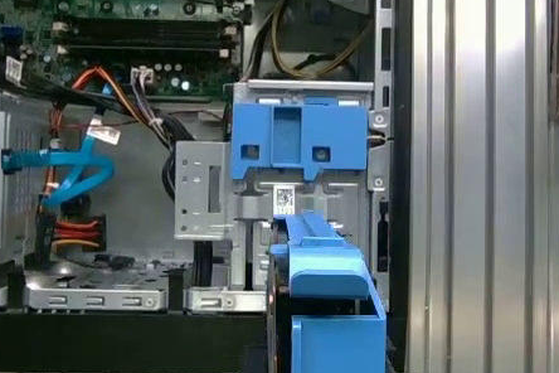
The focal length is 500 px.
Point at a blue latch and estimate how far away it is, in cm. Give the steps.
Position in the image: (338, 349)
Edges: (292, 331), (386, 321)
Size in pixels = sqrt((386 - 292)^2 + (331 - 321)^2) = 95 px
Physical size ≈ 2.1 cm
Distance = focal length * physical size / size in pixels = 500 * 2.1 / 95 = 11.1 cm
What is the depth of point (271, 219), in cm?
30.6
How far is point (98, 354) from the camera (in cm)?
29.1
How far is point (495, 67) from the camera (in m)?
0.483
